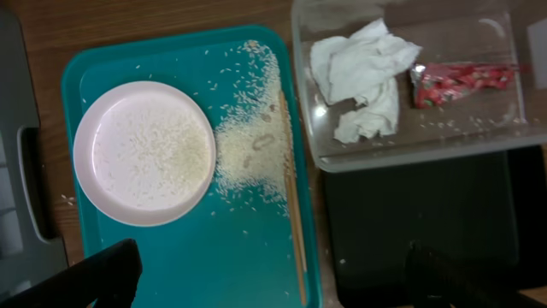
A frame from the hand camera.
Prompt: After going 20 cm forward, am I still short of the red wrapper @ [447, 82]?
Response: yes

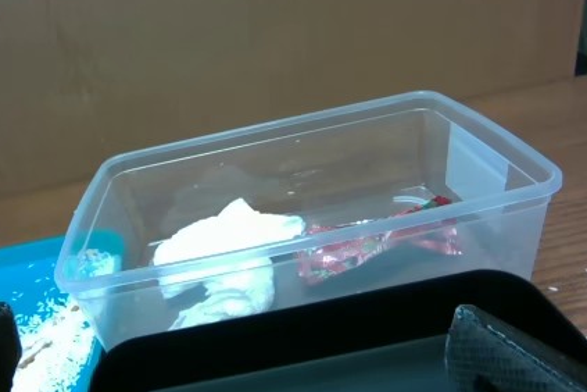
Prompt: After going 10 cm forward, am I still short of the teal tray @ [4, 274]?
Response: yes

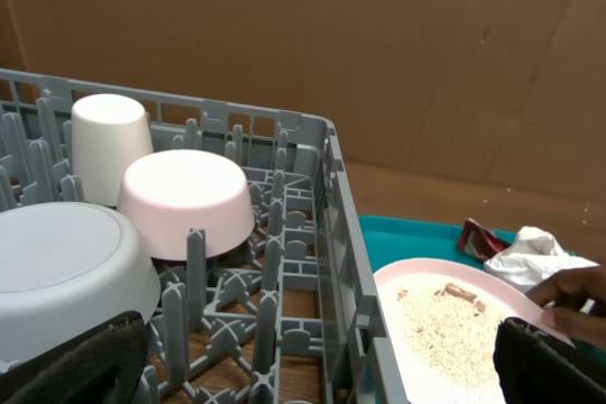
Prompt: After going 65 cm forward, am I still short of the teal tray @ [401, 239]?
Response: no

